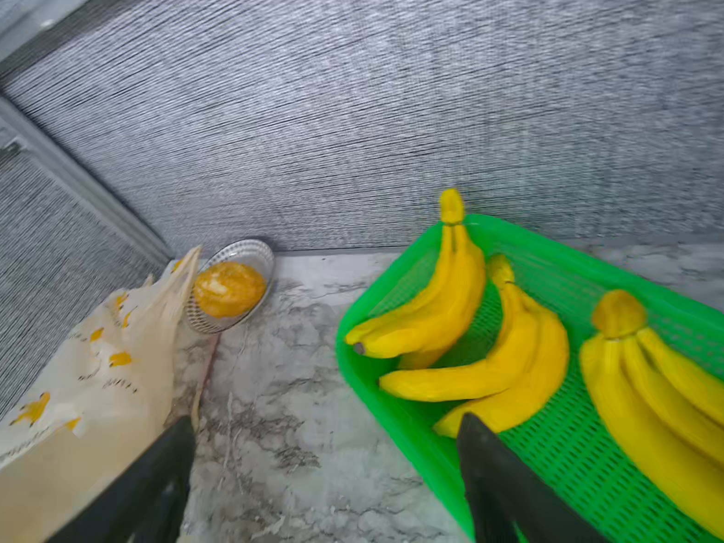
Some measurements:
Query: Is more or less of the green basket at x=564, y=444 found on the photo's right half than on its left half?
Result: more
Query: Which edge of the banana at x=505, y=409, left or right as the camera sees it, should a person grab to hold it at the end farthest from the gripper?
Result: right
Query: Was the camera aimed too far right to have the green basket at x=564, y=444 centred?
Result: no
